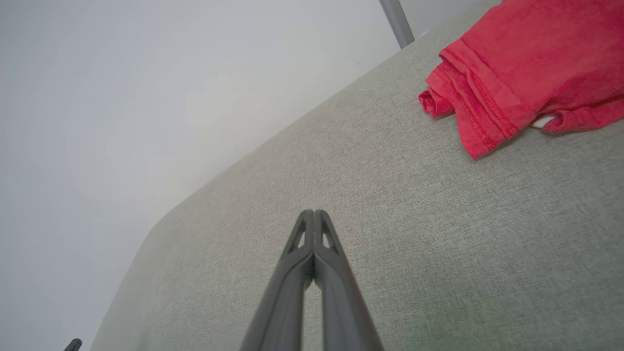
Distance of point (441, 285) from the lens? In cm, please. 16.2 centimetres or so.
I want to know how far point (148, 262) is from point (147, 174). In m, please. They're about 0.224 metres apart.
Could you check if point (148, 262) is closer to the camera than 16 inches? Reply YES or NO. NO
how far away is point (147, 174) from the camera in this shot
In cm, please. It's about 62.0 centimetres away.
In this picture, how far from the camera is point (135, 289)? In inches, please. The camera is 19.4 inches from point (135, 289).
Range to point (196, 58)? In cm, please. 51.5 centimetres, roughly.
